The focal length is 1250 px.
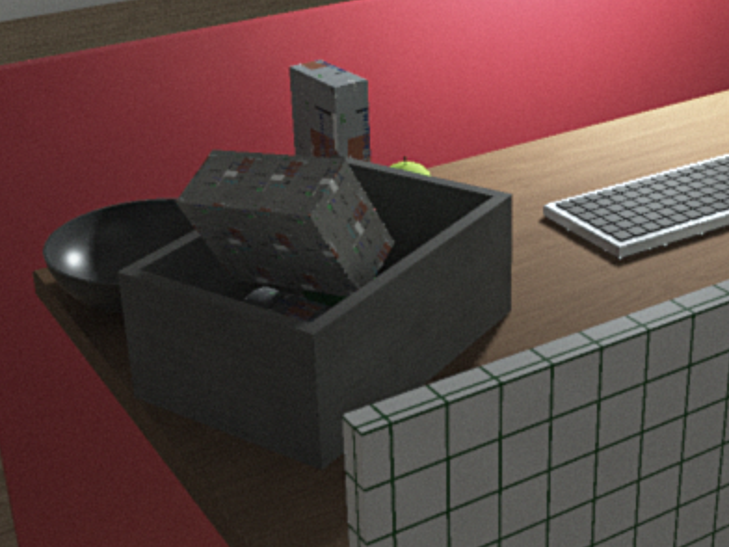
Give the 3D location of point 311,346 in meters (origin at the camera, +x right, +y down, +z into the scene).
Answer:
(-0.039, 0.054, 0.922)

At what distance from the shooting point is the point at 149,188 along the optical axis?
1696mm

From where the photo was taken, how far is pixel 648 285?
1.22 m

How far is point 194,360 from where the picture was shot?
1008 mm

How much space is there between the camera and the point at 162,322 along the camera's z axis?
1.01 metres

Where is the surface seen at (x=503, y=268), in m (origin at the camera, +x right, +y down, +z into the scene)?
(0.127, -0.004, 1.151)

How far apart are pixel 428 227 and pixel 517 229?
190 mm

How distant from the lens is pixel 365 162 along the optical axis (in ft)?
3.99

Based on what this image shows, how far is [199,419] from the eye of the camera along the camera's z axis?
1034mm

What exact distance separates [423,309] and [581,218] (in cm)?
35.1

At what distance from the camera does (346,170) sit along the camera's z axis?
3.202ft

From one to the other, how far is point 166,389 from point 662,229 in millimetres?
558

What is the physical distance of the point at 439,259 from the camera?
41.25 inches

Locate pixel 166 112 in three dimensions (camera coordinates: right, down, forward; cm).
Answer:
(-26.4, -21.5, 166.6)

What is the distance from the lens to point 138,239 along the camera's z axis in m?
1.31
